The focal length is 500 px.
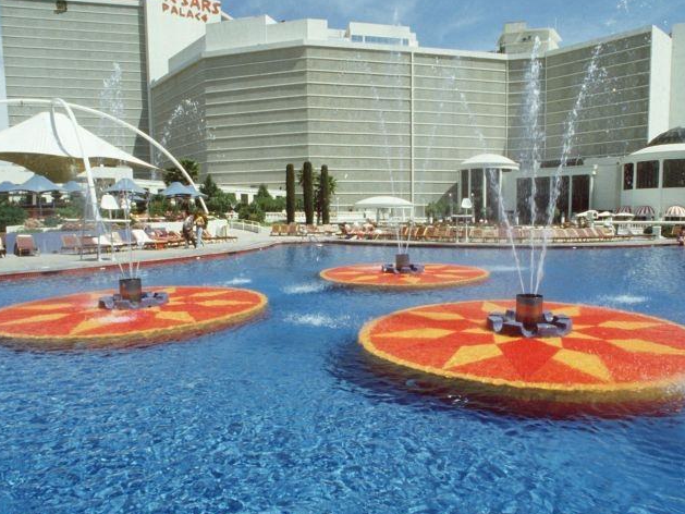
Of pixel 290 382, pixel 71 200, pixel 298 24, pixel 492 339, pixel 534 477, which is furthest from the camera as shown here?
pixel 298 24

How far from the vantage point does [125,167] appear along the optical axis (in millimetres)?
24243

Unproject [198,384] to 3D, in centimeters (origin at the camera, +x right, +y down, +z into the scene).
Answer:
(-158, 142, 575)

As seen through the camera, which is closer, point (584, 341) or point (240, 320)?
point (584, 341)

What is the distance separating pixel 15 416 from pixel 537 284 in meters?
9.82

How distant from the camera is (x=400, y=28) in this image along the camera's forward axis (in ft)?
252

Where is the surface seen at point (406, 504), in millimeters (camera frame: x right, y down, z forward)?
(448, 1682, 3372)

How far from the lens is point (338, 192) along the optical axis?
238 feet

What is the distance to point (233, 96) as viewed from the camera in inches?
2929

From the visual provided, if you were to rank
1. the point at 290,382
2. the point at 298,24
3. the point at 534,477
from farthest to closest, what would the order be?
the point at 298,24 → the point at 290,382 → the point at 534,477

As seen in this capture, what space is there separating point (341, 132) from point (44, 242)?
5629cm

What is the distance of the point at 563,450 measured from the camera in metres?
3.93

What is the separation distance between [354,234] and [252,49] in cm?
5410

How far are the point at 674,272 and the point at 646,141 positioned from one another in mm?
55040

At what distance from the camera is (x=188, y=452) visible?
13.9ft

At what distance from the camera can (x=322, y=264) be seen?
55.4 feet

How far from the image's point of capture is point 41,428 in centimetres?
478

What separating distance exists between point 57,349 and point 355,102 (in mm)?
68096

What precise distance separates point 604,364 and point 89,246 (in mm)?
17918

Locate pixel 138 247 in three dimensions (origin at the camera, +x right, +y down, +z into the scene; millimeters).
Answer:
(-7969, -394, 20601)

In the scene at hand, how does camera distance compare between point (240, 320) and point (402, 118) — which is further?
point (402, 118)

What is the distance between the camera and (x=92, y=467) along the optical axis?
4060 mm

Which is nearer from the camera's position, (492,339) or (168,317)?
(492,339)
